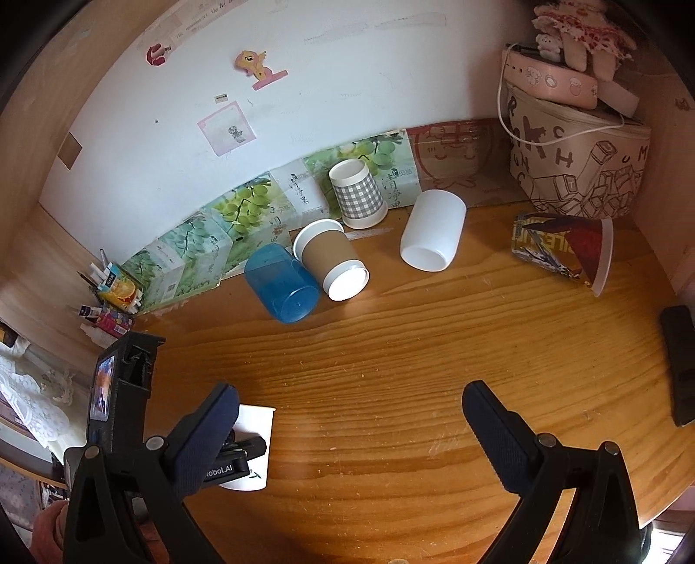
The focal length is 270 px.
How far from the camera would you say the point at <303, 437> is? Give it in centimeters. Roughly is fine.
Somewhere near 26 cm.

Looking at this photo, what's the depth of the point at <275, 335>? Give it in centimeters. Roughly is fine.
About 34 cm.

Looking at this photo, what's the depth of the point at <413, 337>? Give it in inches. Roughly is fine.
I'd estimate 11 in.

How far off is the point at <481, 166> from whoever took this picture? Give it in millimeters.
Its depth is about 352 mm.

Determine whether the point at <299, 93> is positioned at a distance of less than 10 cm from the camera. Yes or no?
no

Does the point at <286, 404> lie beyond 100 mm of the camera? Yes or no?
yes

